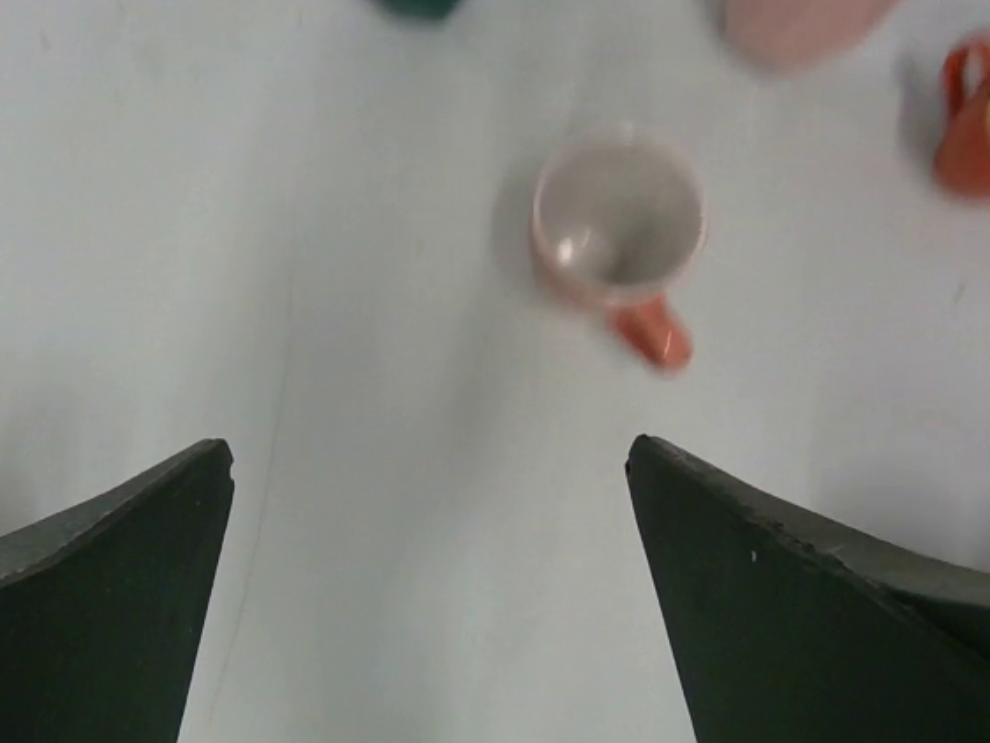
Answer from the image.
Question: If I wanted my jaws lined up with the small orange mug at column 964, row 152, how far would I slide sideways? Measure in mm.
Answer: right by 252

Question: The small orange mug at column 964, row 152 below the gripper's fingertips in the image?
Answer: no

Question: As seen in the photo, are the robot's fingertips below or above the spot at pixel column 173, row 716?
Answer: above

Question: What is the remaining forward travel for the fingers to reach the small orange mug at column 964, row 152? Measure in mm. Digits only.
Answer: 204

